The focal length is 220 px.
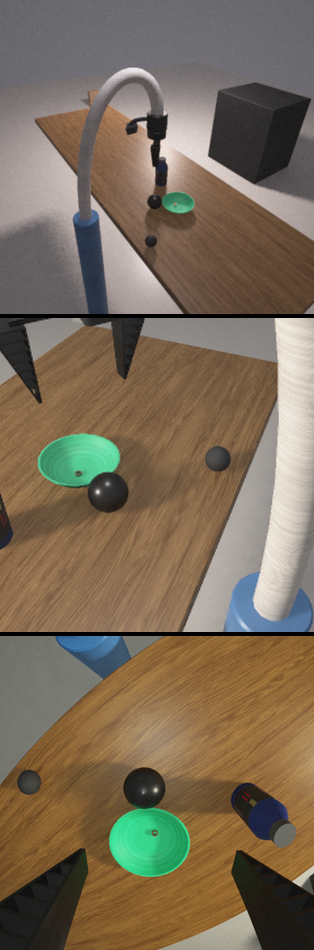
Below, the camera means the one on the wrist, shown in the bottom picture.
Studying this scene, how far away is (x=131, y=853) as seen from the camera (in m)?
0.348

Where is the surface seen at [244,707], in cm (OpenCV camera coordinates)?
(12.8, -12.5, 28.3)

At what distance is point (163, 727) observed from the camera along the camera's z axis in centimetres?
29.5

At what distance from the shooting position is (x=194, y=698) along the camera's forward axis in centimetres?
28.2

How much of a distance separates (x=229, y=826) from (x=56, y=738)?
30.8cm

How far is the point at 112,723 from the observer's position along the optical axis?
0.293 meters

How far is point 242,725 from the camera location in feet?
0.956

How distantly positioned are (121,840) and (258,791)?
219mm

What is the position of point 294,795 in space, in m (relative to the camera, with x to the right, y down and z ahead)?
(0.236, 0.003, 0.323)

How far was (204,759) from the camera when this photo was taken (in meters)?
0.308

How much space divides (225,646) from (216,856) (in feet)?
1.111

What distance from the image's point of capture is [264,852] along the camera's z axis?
1.169 ft

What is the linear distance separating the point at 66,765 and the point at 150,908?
1.039 feet

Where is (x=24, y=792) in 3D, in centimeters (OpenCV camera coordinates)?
(-20.2, -0.1, 28.7)

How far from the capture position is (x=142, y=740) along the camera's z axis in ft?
0.986

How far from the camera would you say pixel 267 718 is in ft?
0.941
